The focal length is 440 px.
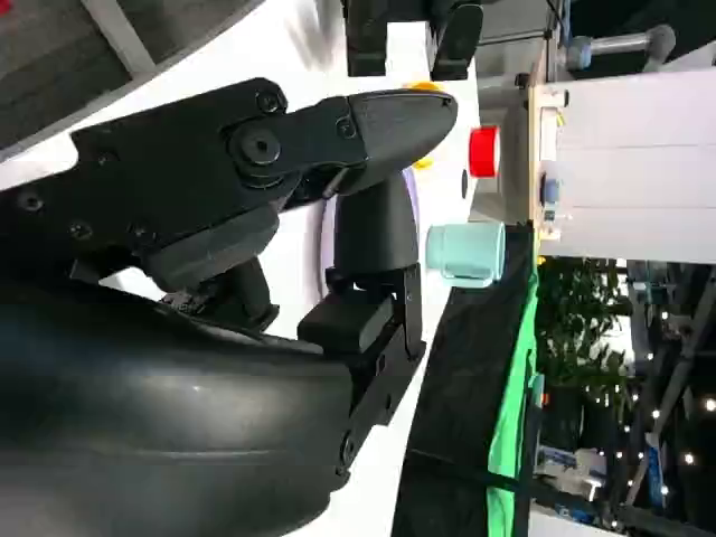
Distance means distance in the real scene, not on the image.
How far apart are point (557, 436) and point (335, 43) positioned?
11.820ft

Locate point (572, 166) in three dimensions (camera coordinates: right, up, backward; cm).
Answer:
(105.0, 52.3, -214.3)

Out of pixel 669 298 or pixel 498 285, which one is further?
pixel 669 298

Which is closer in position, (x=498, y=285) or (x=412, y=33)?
(x=412, y=33)

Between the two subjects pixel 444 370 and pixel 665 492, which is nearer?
pixel 444 370

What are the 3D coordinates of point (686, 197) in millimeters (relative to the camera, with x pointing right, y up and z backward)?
(1584, 363, -2097)

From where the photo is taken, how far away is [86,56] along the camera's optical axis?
892mm

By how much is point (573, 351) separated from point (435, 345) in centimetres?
330.7

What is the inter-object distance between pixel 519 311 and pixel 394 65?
0.767 metres

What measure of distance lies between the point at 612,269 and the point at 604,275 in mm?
107

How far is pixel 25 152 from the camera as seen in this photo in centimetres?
13.7

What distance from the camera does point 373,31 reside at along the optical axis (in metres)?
0.285

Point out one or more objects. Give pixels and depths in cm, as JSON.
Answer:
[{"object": "red button", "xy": [482, 152], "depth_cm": 82.1}]

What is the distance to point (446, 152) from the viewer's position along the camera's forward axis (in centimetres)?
67.3

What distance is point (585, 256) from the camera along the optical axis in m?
2.477

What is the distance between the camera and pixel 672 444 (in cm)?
435.3

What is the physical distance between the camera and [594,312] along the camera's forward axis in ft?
12.799

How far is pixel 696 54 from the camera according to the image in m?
2.027
